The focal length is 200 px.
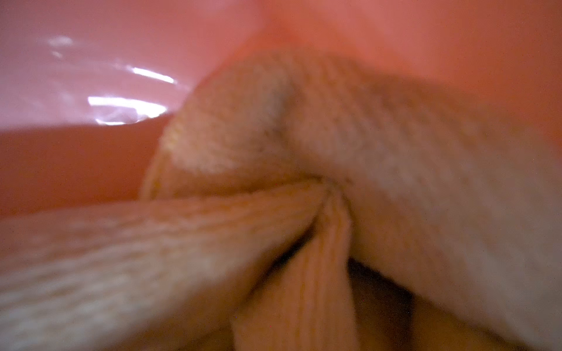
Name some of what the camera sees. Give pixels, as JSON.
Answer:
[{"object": "cloth", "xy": [273, 151]}]

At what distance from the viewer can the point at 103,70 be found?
0.060 m

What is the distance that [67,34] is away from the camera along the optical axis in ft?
0.187

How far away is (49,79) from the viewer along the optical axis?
0.188 feet

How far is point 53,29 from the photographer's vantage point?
0.184 ft

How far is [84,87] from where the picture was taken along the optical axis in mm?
60

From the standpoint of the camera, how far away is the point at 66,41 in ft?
0.187

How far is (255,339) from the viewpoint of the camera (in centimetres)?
5.3

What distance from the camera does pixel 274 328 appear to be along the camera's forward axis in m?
0.052
